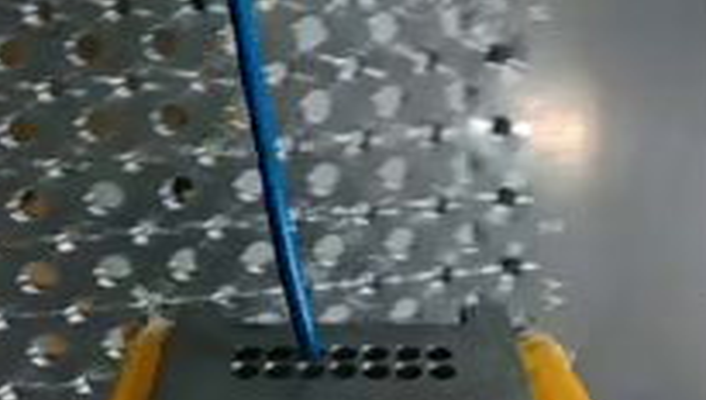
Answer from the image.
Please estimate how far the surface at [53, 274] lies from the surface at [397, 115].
They're about 10.3 cm apart.
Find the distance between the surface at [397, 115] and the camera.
28.4 cm, roughly.
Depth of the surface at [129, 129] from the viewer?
Somewhere near 27.6 cm.
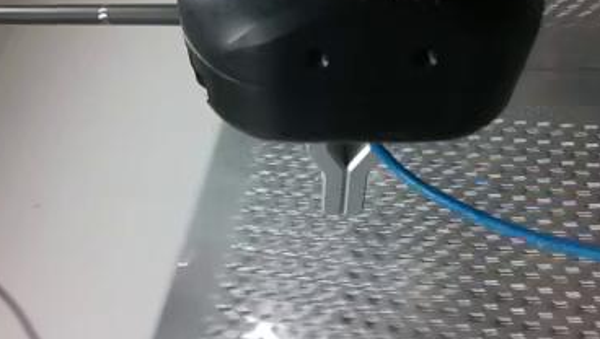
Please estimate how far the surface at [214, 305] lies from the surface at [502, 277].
They're about 24.9 cm apart.
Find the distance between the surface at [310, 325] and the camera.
41.7 cm, roughly.
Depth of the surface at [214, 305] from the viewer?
Somewhere near 44.5 cm.
